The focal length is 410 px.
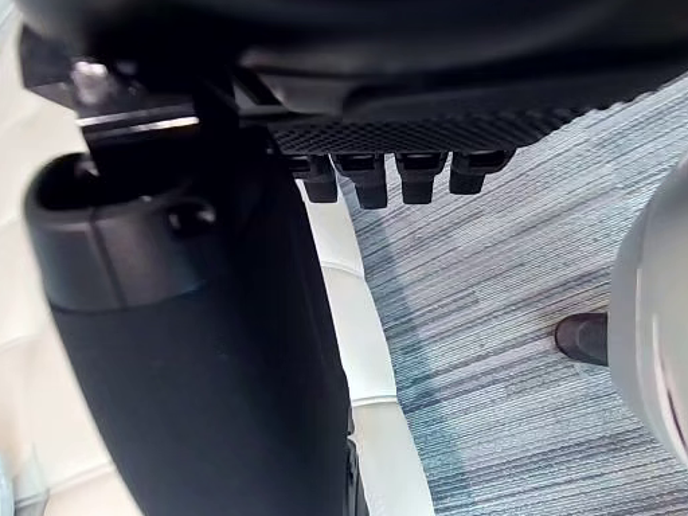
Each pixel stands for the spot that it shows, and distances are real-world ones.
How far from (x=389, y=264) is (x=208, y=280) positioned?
2.503 ft

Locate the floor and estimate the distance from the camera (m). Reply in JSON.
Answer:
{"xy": [512, 301], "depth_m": 0.645}

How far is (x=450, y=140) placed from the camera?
0.245 ft

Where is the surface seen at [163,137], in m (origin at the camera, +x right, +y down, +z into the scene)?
(-0.022, -0.015, 0.051)

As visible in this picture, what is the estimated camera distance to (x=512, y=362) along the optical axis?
24.65 inches

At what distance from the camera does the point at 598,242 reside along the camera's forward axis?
0.588m

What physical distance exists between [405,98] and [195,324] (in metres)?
0.041

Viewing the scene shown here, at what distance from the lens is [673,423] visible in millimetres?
176

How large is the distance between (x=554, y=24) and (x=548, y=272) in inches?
25.67

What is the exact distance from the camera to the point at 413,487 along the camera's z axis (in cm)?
47.0

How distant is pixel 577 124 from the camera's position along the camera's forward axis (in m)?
0.649

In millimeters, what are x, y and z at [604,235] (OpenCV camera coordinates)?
(393, -33, 586)

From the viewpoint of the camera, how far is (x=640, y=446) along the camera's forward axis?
51.4cm

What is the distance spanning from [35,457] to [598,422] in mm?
734

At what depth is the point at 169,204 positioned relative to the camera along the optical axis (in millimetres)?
47

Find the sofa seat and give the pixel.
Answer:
[378, 329]

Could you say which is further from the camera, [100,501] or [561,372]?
[561,372]

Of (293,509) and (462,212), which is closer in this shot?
(293,509)

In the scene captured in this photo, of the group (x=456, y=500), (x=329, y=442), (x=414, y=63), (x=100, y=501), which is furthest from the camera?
(x=456, y=500)
